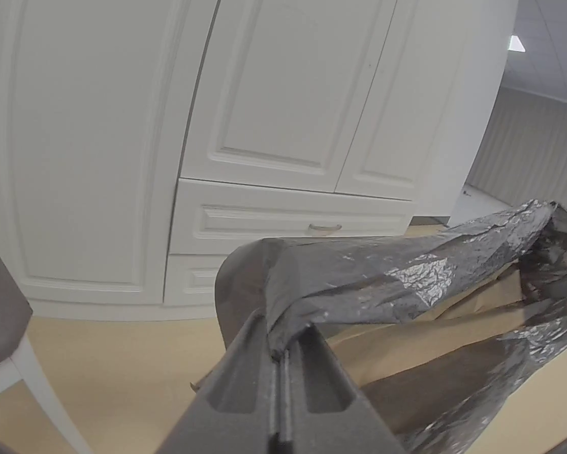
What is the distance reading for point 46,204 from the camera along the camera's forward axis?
1.320 ft

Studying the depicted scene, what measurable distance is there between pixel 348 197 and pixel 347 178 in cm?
5.3

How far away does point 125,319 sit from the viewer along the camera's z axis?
2.128 ft

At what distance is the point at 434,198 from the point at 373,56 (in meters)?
1.840

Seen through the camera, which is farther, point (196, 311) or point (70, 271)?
point (196, 311)

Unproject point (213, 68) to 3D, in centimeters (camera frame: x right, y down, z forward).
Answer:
(-12.7, -27.9, 40.4)

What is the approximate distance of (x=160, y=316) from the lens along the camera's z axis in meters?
0.692

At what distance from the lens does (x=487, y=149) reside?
16.042ft

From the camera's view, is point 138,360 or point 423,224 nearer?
point 138,360

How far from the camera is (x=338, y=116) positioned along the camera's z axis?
572 millimetres

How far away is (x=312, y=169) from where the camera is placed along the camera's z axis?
625 mm

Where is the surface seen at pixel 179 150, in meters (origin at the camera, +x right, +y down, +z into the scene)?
(-0.200, -0.141, 0.465)

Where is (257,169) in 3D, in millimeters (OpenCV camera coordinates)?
(-56, -124, 560)

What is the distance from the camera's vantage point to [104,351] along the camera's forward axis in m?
0.561

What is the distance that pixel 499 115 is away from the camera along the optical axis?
4.528 metres

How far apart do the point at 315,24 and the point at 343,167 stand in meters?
0.355

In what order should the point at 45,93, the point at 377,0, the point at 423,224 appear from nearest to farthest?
the point at 45,93 → the point at 377,0 → the point at 423,224

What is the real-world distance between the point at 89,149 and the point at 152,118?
0.429 ft

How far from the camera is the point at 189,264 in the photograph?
62.5 cm

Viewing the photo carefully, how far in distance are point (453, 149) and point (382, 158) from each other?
1.594 m

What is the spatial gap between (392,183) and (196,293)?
66.1cm

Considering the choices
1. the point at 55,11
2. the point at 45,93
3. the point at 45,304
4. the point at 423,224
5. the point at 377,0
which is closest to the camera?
the point at 55,11

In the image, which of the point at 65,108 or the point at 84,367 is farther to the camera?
the point at 84,367
